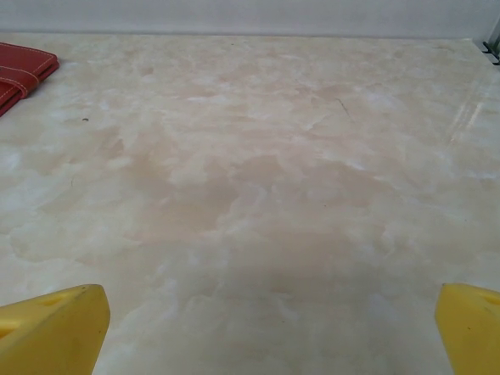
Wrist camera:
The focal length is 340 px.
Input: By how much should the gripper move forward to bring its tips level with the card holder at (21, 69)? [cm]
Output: Approximately 24.9 cm.
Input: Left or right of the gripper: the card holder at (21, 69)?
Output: Left.
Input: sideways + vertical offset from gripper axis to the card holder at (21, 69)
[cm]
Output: Left by 23.1 cm, up by 2.7 cm.
